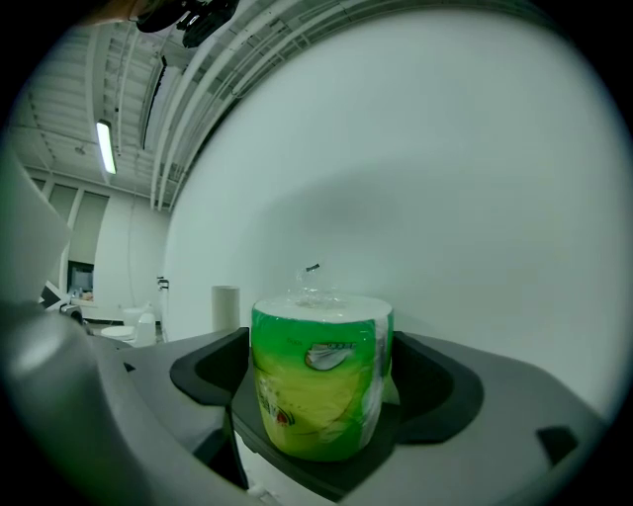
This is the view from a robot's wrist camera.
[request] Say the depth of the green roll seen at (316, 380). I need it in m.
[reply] The depth is 0.062m.
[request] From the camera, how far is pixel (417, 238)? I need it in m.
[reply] 0.108m, roughly.
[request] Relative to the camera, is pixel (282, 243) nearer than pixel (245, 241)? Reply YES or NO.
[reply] YES.
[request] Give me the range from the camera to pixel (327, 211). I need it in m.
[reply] 0.160m from the camera.
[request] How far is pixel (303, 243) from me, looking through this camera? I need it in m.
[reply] 0.175m from the camera.
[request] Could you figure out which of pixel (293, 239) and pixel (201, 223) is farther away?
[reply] That's pixel (201, 223).
